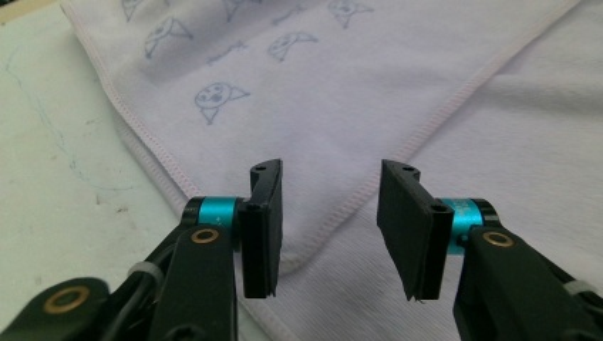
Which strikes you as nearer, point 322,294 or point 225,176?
point 322,294

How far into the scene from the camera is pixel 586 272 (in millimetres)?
117

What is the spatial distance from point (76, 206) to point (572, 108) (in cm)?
25.0

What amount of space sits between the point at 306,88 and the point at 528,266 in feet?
0.437

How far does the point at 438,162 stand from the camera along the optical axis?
14.5 centimetres

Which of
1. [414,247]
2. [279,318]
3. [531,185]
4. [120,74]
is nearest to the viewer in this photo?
[414,247]

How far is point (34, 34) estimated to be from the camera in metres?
0.220

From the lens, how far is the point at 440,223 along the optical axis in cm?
6.9

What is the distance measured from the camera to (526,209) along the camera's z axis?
131 mm

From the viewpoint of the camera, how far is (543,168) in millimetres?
140

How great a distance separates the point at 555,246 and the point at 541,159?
0.042 metres

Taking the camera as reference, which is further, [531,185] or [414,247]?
[531,185]

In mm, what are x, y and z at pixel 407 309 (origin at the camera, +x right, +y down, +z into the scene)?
(39, 51, 114)

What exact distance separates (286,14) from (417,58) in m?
0.090

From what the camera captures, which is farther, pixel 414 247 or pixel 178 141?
pixel 178 141

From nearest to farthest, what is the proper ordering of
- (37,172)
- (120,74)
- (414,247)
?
1. (414,247)
2. (37,172)
3. (120,74)

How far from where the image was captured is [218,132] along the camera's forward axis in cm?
16.0

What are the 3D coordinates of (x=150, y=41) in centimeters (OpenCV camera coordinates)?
(-9.3, -7.9, 18.8)

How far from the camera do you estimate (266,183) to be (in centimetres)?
8.4

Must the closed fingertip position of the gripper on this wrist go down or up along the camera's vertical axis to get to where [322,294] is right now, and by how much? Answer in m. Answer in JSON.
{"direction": "down", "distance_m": 0.040}

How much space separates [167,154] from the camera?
0.156m

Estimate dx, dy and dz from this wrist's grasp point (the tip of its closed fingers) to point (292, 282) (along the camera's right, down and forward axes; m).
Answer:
(-0.013, 0.036, 0.008)

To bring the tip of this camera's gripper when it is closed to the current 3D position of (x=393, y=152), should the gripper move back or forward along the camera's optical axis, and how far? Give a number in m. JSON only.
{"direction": "forward", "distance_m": 0.026}

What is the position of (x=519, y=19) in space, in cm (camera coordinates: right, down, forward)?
(13.3, -9.3, 18.7)

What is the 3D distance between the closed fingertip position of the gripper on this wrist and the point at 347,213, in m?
0.024

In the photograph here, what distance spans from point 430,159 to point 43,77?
0.779 ft

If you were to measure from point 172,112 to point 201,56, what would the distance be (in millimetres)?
44
